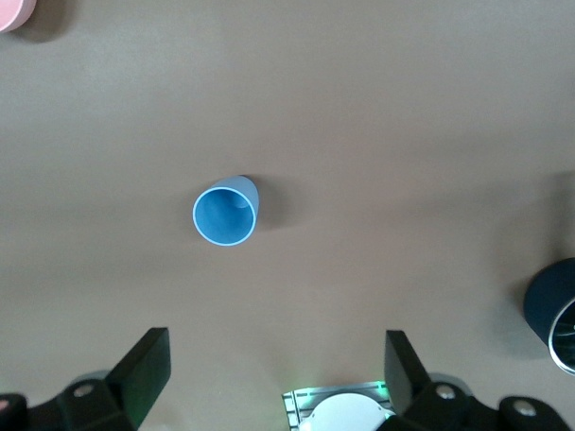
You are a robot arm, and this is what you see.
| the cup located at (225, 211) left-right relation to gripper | Left. |
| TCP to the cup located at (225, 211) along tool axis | 367mm. |
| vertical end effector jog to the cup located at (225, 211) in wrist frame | Up by 9mm. |
